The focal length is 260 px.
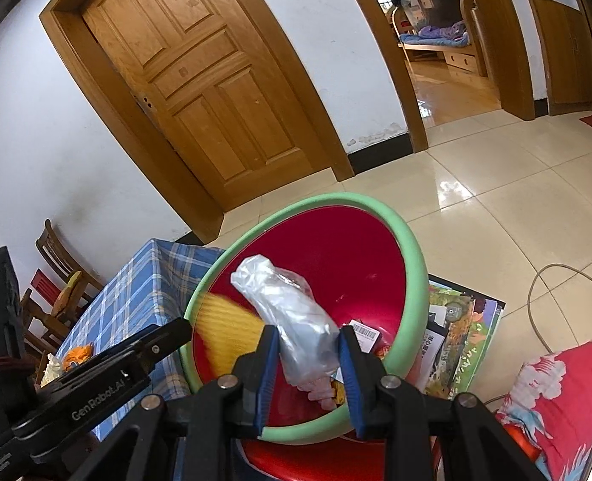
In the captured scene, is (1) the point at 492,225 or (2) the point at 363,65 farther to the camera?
(2) the point at 363,65

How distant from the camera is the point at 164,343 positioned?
140 millimetres

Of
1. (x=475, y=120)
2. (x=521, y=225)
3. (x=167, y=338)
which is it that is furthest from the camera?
(x=475, y=120)

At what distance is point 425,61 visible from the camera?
2853 millimetres

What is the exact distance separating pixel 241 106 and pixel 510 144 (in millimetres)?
1455

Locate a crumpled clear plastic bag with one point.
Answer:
(291,312)

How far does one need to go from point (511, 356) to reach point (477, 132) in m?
1.27

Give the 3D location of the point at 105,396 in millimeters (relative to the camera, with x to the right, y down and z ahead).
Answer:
(-84, 64, 75)

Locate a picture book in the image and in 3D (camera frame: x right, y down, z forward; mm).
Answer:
(461, 338), at (258, 146, 324)

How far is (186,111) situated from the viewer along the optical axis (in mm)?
1268

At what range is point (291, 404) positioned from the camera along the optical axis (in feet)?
1.04

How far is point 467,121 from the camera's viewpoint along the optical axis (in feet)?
4.14

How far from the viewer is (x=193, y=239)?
1544 millimetres

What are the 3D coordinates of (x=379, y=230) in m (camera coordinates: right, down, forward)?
(0.075, -0.010, 0.229)

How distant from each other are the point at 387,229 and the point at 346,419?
0.493ft

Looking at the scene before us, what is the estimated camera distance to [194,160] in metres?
1.47

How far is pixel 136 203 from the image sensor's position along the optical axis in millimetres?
1345

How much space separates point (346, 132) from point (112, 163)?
50.05 inches

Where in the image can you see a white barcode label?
(364, 334)

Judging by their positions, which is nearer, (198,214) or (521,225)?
(521,225)
